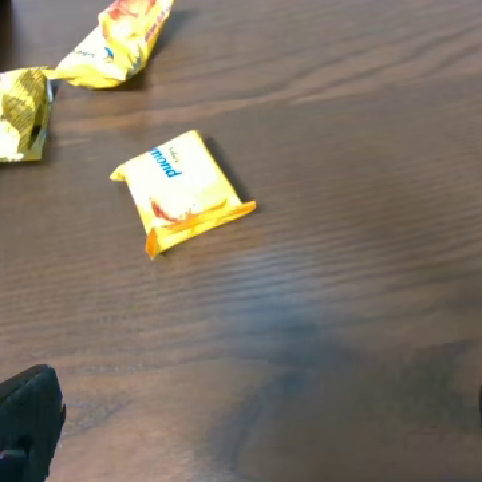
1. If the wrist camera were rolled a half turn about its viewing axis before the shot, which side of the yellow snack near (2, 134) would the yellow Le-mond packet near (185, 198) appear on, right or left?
left
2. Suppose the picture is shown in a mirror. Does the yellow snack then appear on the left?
no
